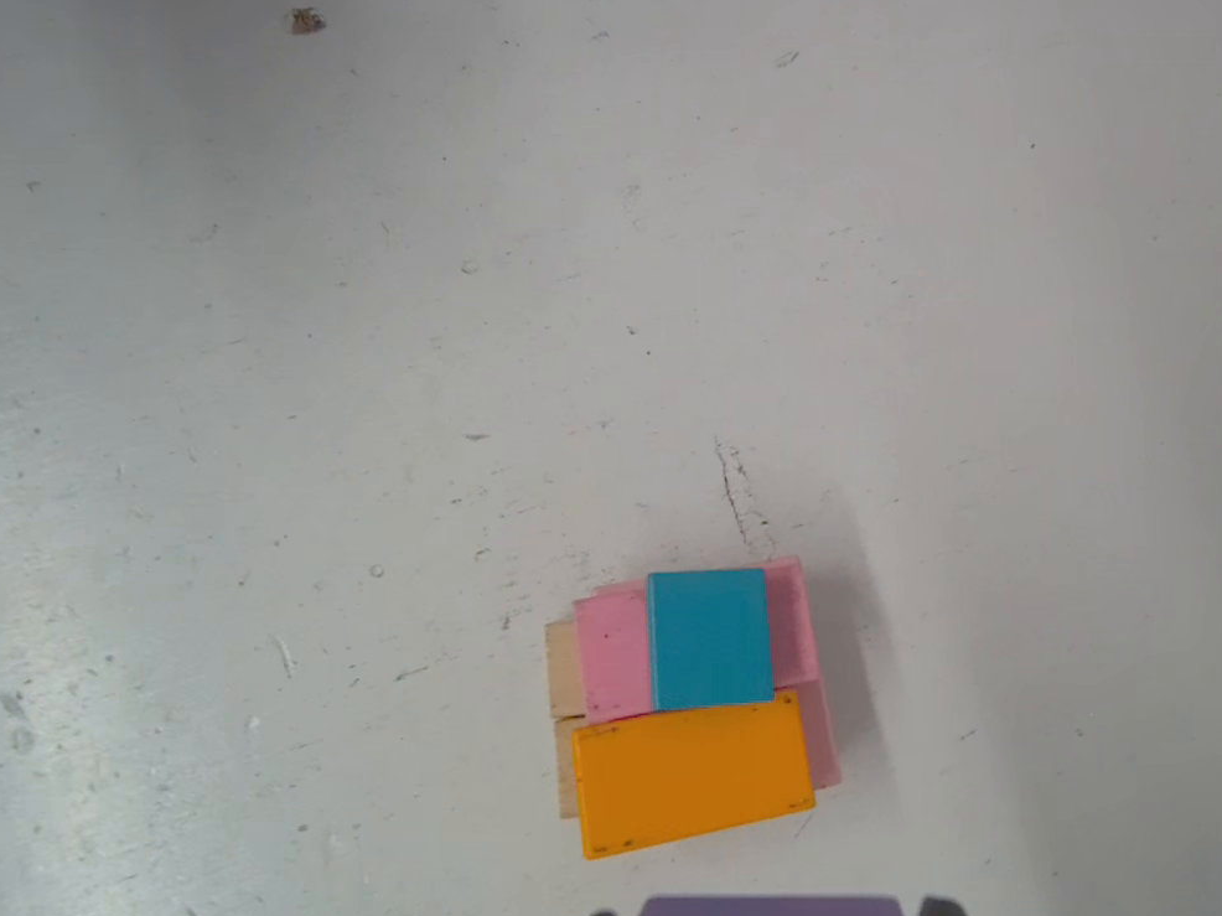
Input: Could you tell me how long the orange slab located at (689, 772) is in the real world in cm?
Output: 5.8cm
